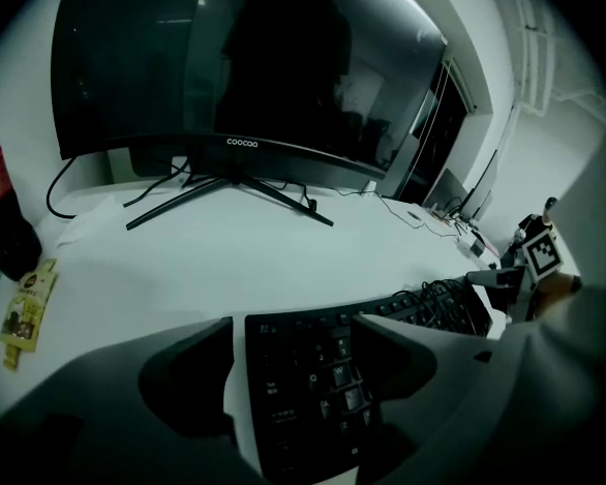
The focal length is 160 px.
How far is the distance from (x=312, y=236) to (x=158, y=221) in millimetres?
238

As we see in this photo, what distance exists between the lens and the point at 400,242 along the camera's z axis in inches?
13.34

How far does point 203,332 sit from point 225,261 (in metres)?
0.118

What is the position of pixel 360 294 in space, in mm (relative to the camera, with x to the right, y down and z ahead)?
(74, 67, 192)

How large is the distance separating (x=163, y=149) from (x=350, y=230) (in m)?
0.398

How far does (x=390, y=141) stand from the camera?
0.854ft

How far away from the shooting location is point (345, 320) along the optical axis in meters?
0.120

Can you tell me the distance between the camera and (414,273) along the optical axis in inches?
10.36

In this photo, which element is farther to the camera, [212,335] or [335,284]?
[335,284]

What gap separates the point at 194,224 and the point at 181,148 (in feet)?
0.571

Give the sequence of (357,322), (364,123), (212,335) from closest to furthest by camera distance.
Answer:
(212,335), (357,322), (364,123)

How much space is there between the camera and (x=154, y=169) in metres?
0.223

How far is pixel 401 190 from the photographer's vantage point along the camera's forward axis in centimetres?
110.8

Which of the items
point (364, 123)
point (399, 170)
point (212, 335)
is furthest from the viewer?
point (399, 170)

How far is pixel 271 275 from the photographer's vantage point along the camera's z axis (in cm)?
17.4

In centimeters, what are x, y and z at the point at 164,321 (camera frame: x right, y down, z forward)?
(-12.0, 7.1, 10.0)

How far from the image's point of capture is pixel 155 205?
193mm

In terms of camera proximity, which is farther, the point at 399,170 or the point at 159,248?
the point at 399,170

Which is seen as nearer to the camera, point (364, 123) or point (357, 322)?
point (357, 322)

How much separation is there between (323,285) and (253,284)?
81 mm

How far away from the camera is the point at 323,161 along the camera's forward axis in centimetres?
25.4

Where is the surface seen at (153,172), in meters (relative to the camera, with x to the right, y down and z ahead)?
(-0.310, -0.147, 0.227)

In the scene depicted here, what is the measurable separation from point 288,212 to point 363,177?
12.59 inches
